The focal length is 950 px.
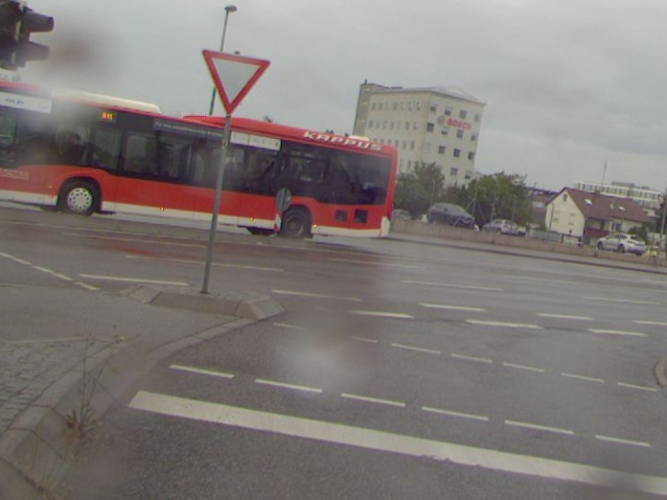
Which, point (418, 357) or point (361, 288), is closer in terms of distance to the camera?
point (418, 357)

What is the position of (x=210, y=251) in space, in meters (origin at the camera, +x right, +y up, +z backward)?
(-2.57, -0.01, -21.15)

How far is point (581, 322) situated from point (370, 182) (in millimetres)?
12998

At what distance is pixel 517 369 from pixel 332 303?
14.9 feet

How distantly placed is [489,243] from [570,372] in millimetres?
36372

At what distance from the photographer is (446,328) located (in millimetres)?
14088

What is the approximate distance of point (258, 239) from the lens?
24845mm

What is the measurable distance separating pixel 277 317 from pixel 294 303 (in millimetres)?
1759

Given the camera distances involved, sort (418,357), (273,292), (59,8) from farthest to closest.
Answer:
(273,292)
(418,357)
(59,8)

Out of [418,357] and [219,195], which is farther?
[219,195]

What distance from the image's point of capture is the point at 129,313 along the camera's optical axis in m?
10.7

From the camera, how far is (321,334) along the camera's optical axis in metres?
11.2

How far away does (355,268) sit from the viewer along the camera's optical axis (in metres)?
22.2

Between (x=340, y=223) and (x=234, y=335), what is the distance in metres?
18.5

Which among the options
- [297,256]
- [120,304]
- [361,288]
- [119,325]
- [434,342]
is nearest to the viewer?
[119,325]

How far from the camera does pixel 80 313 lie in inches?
399

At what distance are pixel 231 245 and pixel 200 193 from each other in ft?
12.2

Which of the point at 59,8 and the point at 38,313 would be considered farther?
the point at 38,313

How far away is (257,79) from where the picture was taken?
11889 mm

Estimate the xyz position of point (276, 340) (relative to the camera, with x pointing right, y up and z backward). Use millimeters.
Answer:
(-563, -904, -10285)

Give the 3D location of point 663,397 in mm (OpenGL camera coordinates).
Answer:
(3852, -1670, -10700)

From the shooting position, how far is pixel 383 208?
96.3 ft

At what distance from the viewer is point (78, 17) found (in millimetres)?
4947
